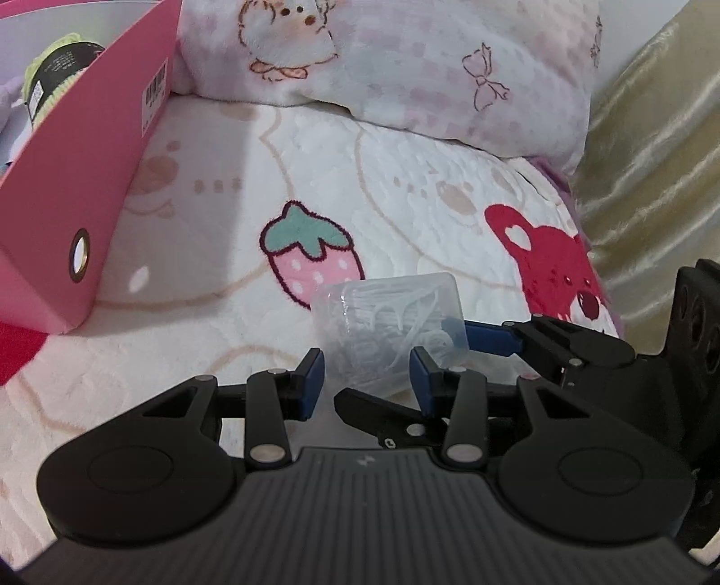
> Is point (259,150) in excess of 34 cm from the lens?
nope
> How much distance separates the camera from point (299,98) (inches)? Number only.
10.3
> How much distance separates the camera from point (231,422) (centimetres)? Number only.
14.1
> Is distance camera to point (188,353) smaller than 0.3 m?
yep
